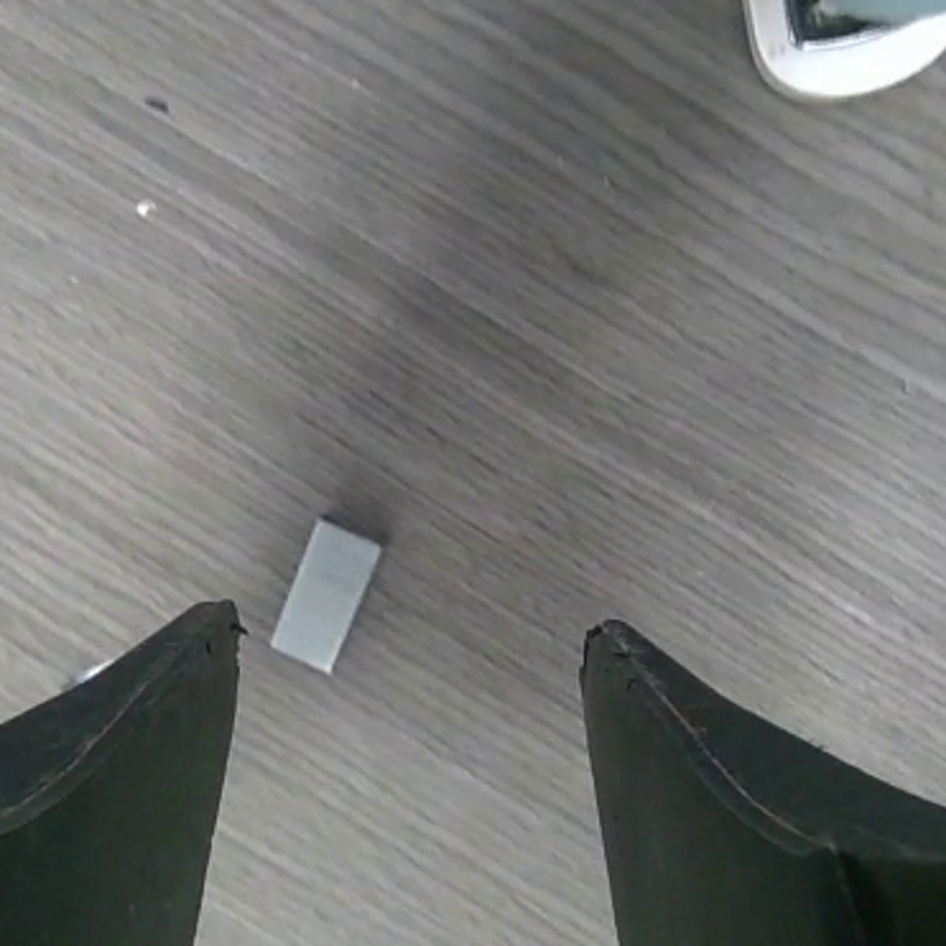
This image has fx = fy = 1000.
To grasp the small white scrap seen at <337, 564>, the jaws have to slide left.
